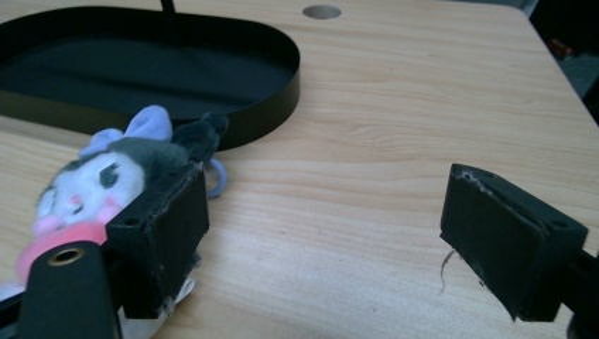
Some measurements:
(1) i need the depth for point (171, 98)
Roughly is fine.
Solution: 10 inches
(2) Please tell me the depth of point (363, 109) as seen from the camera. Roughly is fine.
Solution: 10 inches
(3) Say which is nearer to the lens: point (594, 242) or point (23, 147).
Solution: point (594, 242)
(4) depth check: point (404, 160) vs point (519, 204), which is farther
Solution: point (404, 160)
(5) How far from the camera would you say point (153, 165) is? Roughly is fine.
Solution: 5 inches
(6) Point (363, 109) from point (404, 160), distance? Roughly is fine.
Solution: 2 inches
